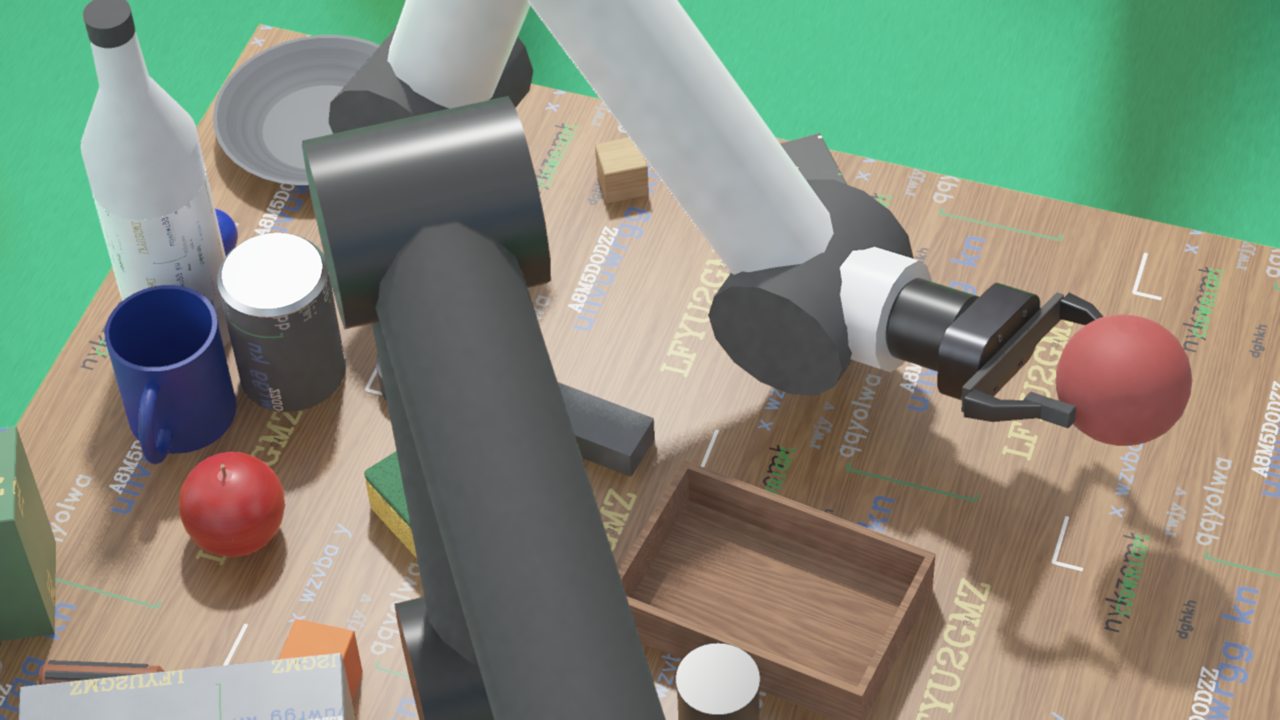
Quick sanity check: the bottle @ (147, 170) more than 3.5 m out from the camera?
no
Depth-wise, which is further back, point (486, 311) or the cube @ (621, 170)? Tell me briefly.
Of point (486, 311) and the cube @ (621, 170), the one sitting further away is the cube @ (621, 170).
Is the can @ (282, 322) more than 1.4 m from where the picture was taken?
yes
